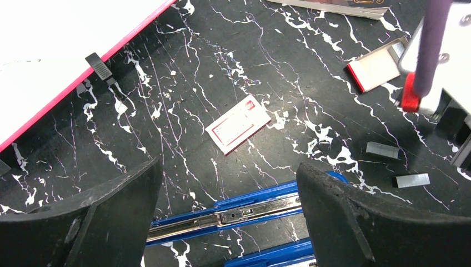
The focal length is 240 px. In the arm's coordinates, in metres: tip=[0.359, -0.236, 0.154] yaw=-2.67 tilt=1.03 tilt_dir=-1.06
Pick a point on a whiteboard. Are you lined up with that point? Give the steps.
Whiteboard: at (55, 44)
Spot straight below the gripper: (235, 168)
Offset right in the picture ≈ -0.184 m
Offset up in the picture ≈ 0.124 m
Picture right, in the arm's axes = (cos(yaw), sin(yaw)) = (cos(-2.67), sin(-2.67)) = (-0.891, -0.454)
Picture up, in the arm's axes = (-sin(yaw), cos(yaw)) = (0.454, -0.891)
Move = offset right × picture right + offset up × picture up = -0.184 × (-0.891, -0.454) + 0.124 × (0.454, -0.891) = (0.220, -0.027) m
Target = tip + move = (0.359, -0.236) + (0.220, -0.027) = (0.579, -0.263) m
Length of the move = √(0.220² + (-0.027)²) = 0.222 m
Lined up (within 0.02 m)? 0.222 ≥ 0.02, so no
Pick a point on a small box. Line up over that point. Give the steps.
Small box: at (238, 123)
Spot straight below the gripper: (235, 168)
Offset right in the picture ≈ 0.003 m
Offset up in the picture ≈ 0.051 m
Picture right, in the arm's axes = (cos(yaw), sin(yaw)) = (cos(-2.67), sin(-2.67)) = (-0.891, -0.454)
Picture up, in the arm's axes = (-sin(yaw), cos(yaw)) = (0.454, -0.891)
Move = offset right × picture right + offset up × picture up = 0.003 × (-0.891, -0.454) + 0.051 × (0.454, -0.891) = (0.020, -0.047) m
Target = tip + move = (0.359, -0.236) + (0.020, -0.047) = (0.379, -0.283) m
Length of the move = √(0.020² + (-0.047)²) = 0.051 m
Lined up before the move (within 0.02 m)? 0.051 ≥ 0.02, so no
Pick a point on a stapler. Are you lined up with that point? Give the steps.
Stapler: at (233, 214)
Spot straight below the gripper: (235, 168)
Offset right in the picture ≈ -0.001 m
Offset up in the picture ≈ -0.048 m
Picture right, in the arm's axes = (cos(yaw), sin(yaw)) = (cos(-2.67), sin(-2.67)) = (-0.891, -0.454)
Picture up, in the arm's axes = (-sin(yaw), cos(yaw)) = (0.454, -0.891)
Move = offset right × picture right + offset up × picture up = -0.001 × (-0.891, -0.454) + (-0.048) × (0.454, -0.891) = (-0.021, 0.043) m
Target = tip + move = (0.359, -0.236) + (-0.021, 0.043) = (0.338, -0.193) m
Length of the move = √((-0.021)² + 0.043²) = 0.048 m
Lined up (within 0.02 m)? 0.048 ≥ 0.02, so no
